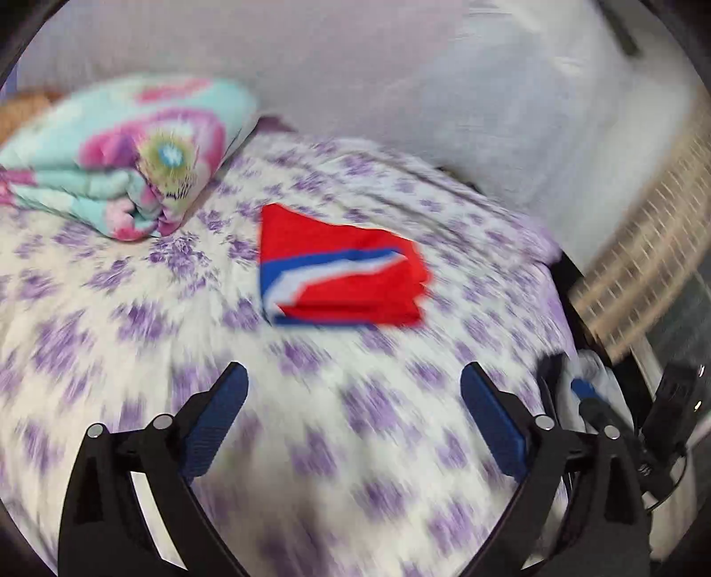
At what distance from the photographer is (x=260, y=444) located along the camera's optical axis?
0.197 m

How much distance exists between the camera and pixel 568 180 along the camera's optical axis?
69.7cm

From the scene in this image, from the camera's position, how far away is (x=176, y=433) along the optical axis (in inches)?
2.47

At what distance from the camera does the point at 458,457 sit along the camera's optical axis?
0.857 feet

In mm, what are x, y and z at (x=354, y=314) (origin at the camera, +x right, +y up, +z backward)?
(2, -26, -326)

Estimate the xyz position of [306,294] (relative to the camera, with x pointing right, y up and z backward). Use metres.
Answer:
(-0.051, -0.003, -0.300)

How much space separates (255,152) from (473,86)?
0.541 metres

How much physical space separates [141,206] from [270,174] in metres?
0.285

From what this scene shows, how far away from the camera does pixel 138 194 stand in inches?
9.02

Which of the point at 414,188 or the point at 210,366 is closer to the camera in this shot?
the point at 210,366

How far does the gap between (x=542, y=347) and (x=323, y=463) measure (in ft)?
1.848

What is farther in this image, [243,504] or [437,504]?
[437,504]

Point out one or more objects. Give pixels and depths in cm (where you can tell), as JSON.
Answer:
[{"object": "folded floral blanket", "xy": [129, 156]}, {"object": "purple-flowered bedsheet", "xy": [133, 320], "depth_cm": 19.3}]

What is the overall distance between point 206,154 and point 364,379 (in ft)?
1.126

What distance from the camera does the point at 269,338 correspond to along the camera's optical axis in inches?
10.74

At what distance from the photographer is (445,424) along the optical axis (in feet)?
0.946

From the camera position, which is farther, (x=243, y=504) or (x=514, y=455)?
(x=243, y=504)

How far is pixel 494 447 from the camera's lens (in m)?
0.076
